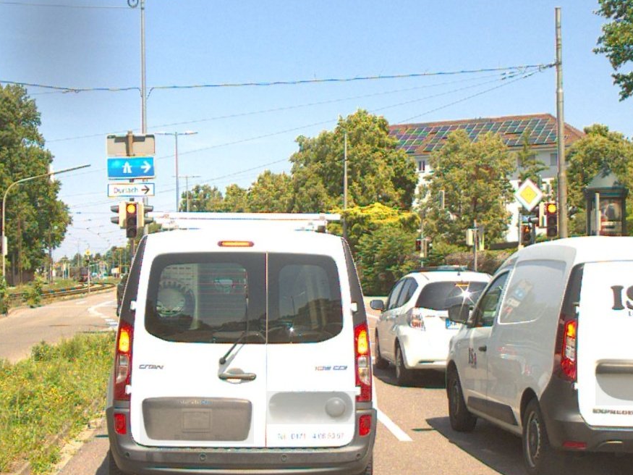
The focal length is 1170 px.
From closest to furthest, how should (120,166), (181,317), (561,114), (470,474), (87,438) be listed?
1. (181,317)
2. (470,474)
3. (87,438)
4. (120,166)
5. (561,114)

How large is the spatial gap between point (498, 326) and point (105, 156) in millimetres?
19797

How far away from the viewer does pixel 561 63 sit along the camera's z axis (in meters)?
44.4

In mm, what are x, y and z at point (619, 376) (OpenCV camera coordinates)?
(2146, 939, 8342)

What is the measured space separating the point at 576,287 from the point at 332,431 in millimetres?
2255

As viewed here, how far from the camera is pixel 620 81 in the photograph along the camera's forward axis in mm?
49606

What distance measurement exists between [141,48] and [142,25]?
0.64m

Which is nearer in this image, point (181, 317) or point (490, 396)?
point (181, 317)

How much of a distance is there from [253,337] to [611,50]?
39.6m

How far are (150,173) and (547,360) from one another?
2117cm

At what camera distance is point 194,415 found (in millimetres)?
7145

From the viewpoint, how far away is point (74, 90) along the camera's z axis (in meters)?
31.8

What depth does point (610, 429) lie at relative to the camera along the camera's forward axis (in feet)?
27.2

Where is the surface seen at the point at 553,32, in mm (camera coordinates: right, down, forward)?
(8952, -7375, 44746)

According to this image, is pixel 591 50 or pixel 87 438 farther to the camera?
pixel 591 50

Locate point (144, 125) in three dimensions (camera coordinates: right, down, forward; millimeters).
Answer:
(-4612, -2864, 31246)

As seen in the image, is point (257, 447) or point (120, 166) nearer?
point (257, 447)

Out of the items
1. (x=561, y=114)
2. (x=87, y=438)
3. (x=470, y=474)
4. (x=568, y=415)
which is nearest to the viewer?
(x=568, y=415)

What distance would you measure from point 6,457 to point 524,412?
4.02 meters

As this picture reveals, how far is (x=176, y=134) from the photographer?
63.3 meters

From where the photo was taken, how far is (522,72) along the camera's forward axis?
4459 centimetres

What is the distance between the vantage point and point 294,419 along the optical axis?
724 cm

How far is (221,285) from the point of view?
9126mm
